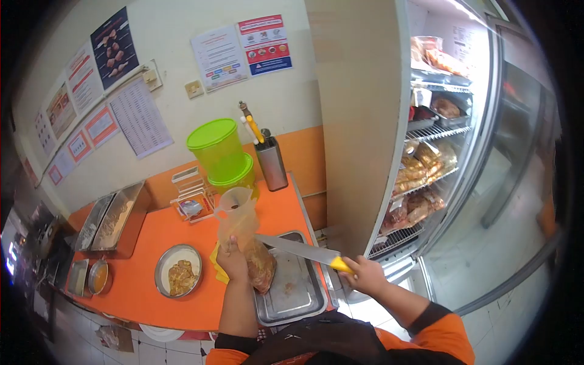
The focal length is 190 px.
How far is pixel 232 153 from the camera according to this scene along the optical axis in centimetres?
70.9

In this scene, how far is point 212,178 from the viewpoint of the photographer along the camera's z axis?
0.734 metres

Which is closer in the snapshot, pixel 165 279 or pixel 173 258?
pixel 165 279

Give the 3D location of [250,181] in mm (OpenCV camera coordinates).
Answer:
(-125, -1, 777)

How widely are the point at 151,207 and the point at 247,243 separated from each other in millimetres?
960

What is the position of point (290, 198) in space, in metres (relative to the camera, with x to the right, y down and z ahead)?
(0.048, 0.078, 0.851)

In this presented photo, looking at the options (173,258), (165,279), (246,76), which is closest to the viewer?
(165,279)

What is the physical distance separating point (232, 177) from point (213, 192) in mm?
194

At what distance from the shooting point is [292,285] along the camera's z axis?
1.729 ft

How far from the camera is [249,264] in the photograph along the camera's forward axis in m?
0.481

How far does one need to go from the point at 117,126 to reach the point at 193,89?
52.7 cm

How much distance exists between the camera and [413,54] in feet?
1.069

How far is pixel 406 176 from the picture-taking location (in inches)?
19.27

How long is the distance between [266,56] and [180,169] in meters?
0.800

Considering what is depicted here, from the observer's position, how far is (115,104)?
66.6 centimetres

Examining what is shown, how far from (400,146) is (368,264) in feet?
0.954

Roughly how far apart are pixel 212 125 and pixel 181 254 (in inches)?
20.71

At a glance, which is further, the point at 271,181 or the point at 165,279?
the point at 271,181

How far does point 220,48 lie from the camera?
660 mm

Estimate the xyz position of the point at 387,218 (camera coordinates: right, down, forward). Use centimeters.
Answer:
(43.7, 15.1, 66.5)

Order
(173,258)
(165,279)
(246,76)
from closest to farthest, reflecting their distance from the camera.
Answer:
(165,279) < (173,258) < (246,76)

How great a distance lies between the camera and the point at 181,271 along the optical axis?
578mm
